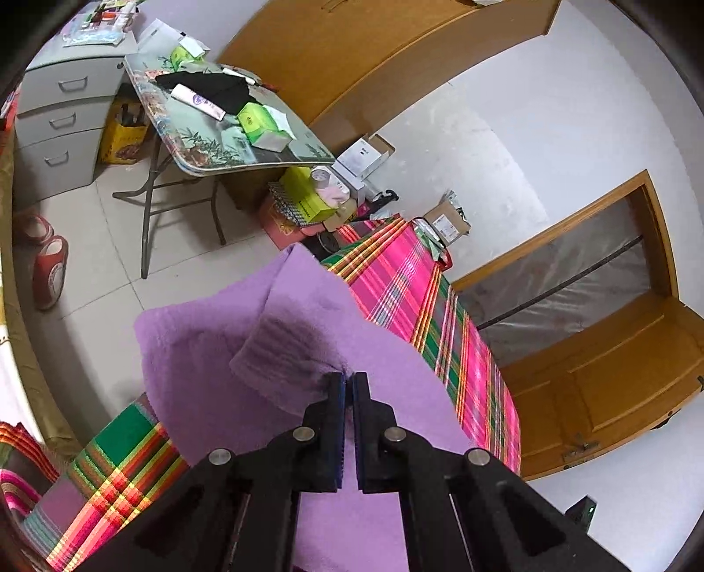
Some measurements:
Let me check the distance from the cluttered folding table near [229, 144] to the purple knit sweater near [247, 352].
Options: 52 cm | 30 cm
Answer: 52 cm
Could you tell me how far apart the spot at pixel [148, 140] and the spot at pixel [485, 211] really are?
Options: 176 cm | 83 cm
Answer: 176 cm
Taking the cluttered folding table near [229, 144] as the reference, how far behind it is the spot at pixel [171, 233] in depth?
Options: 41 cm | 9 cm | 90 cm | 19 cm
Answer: 41 cm
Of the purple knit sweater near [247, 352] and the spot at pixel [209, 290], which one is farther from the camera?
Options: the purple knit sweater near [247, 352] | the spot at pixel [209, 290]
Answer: the spot at pixel [209, 290]
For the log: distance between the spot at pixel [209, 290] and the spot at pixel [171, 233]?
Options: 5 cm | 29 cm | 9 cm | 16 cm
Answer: 29 cm
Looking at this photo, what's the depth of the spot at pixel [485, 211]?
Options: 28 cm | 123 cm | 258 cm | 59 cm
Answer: 123 cm
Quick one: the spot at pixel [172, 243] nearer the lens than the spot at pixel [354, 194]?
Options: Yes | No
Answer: Yes
